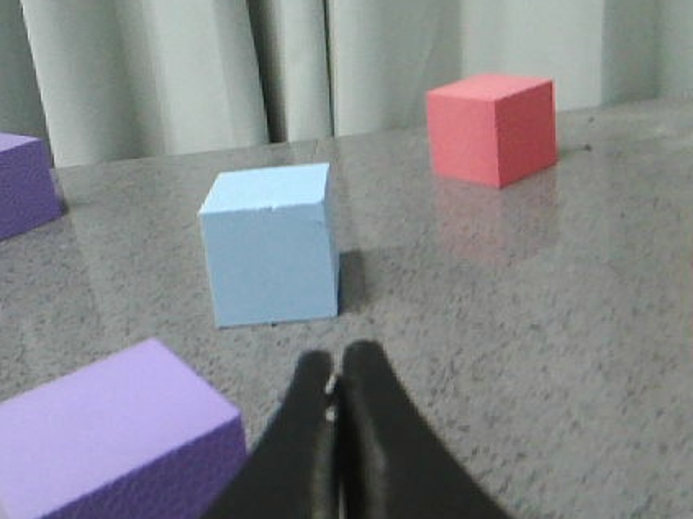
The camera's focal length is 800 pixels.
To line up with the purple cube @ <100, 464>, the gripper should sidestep left.
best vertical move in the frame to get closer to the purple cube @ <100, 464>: down
